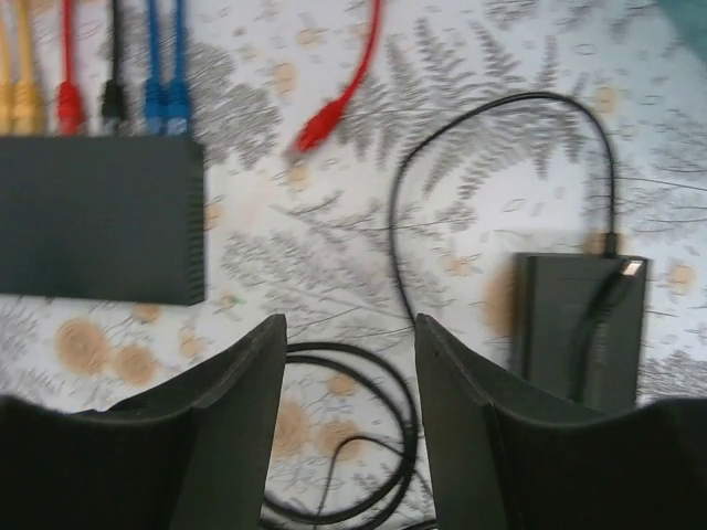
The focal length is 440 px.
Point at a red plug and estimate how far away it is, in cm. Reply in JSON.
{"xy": [70, 110], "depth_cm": 26.4}
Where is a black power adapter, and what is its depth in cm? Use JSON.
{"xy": [578, 315], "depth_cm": 21.5}
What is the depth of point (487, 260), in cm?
25.4
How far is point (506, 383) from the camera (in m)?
0.088
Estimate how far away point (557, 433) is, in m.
0.044
